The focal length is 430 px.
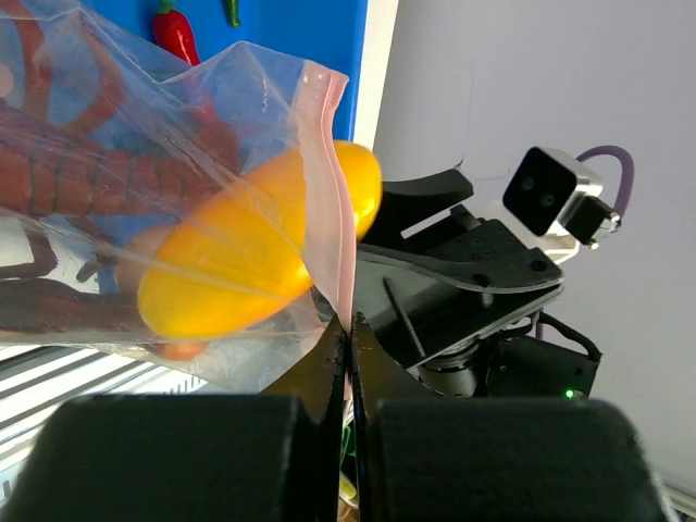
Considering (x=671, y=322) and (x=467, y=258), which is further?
(x=671, y=322)

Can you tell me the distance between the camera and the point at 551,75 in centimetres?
73.7

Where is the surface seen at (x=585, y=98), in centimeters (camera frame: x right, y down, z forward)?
(40.0, -27.0, 72.1)

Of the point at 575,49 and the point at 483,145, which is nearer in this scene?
the point at 575,49

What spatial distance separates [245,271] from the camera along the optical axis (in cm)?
17.1

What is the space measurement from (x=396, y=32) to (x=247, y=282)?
822 millimetres

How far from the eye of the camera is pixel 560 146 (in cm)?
75.3

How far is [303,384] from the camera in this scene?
3.28 inches

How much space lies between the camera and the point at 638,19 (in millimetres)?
667

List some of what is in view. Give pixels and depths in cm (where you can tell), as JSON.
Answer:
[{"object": "zip-top bag", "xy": [109, 163]}, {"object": "red chili", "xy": [174, 33], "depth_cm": 36.4}, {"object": "pink-red zipper", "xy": [326, 152]}]

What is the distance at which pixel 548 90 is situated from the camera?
2.442 ft

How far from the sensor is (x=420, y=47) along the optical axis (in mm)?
829

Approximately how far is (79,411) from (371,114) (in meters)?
0.82

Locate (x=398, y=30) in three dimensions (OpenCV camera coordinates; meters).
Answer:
(0.094, -0.447, 0.839)

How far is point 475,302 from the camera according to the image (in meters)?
0.20

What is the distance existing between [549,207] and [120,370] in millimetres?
443

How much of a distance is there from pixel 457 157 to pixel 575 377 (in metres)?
0.66

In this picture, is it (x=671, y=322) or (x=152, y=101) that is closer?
(x=152, y=101)
